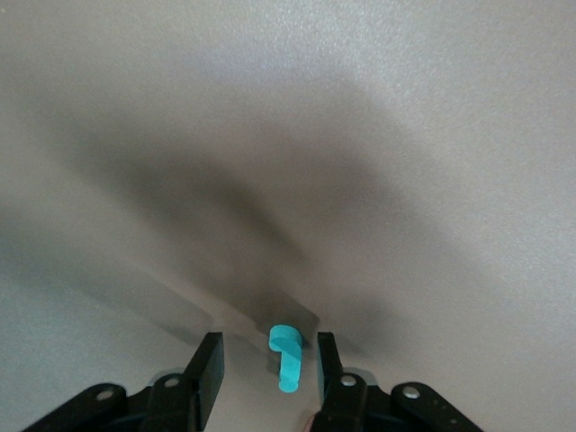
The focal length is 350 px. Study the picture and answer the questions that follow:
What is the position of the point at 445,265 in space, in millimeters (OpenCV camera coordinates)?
(66, 19, 148)

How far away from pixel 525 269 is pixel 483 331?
35 millimetres

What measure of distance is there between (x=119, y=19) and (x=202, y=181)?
61 millimetres

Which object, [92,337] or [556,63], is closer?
[556,63]

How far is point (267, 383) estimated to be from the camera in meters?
0.173

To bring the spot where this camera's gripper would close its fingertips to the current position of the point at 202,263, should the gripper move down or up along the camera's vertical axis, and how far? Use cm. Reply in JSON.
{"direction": "up", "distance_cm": 4.4}

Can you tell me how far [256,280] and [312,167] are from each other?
0.055 m

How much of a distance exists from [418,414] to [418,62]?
0.112 m

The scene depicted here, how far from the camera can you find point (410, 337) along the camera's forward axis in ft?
0.531

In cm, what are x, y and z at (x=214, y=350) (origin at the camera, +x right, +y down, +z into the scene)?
(-3.2, 5.4, 14.5)

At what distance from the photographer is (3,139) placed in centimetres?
13.0

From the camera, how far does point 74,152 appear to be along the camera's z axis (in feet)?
0.433

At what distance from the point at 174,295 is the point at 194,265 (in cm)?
1.9

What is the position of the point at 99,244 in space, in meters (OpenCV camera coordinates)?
(-0.081, 0.010, 0.146)

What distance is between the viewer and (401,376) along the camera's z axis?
171 mm

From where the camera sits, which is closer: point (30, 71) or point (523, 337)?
point (30, 71)

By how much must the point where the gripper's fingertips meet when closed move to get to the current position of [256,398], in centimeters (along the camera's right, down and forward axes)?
(-0.7, 2.9, 1.3)

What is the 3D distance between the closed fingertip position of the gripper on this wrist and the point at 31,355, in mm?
116

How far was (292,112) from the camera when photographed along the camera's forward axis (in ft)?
0.414

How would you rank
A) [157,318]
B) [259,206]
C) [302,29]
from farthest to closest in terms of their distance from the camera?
[157,318], [259,206], [302,29]

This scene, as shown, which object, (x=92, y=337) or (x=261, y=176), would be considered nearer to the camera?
(x=261, y=176)

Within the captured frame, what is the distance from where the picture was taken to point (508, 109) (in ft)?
0.410

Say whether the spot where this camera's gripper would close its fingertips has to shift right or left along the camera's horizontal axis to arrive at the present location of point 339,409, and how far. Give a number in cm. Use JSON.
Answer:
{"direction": "right", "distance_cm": 2.4}

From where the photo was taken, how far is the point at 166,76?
0.122 m

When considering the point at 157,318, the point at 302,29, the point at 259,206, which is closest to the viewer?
the point at 302,29

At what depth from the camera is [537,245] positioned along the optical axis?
144 mm

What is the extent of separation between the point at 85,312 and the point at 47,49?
10.9 cm
